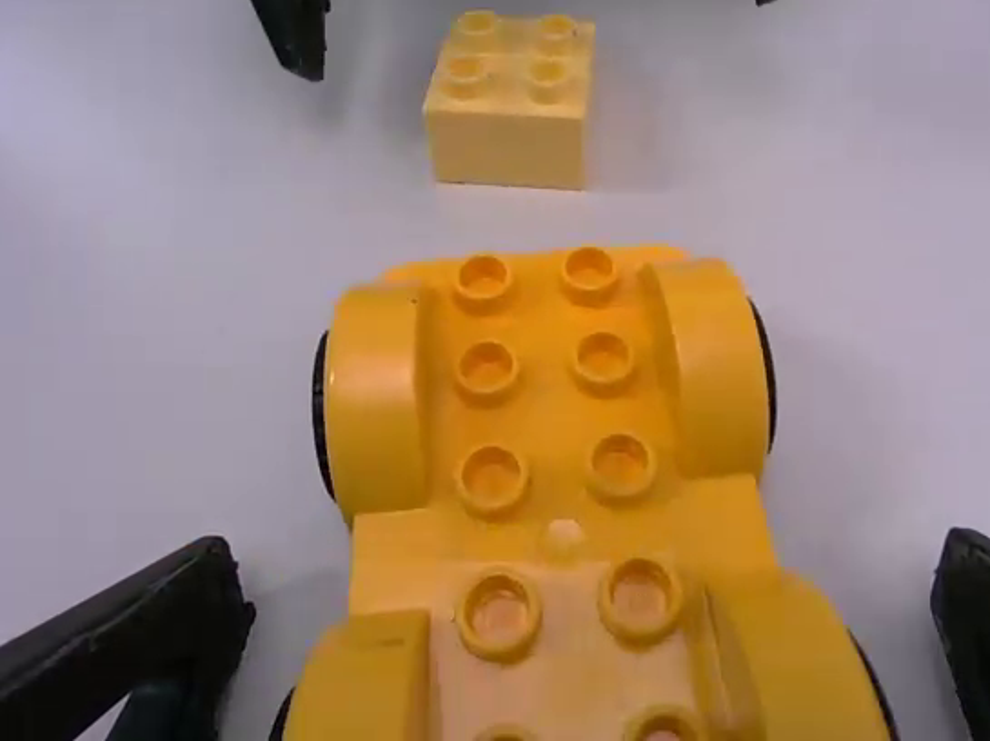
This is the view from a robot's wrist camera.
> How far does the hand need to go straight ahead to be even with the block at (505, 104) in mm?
74 millimeters.
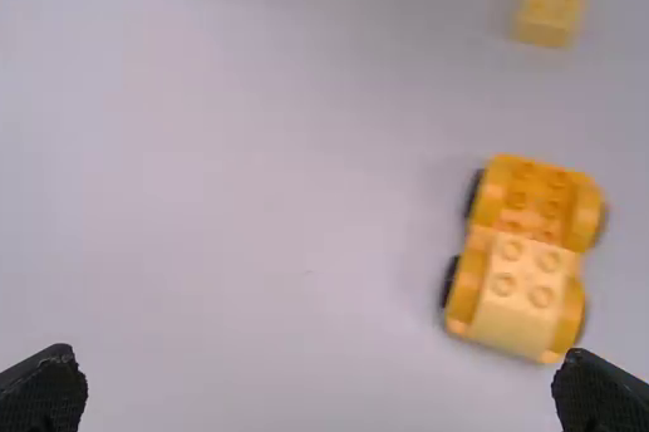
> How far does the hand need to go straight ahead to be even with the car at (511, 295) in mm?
98 millimeters.
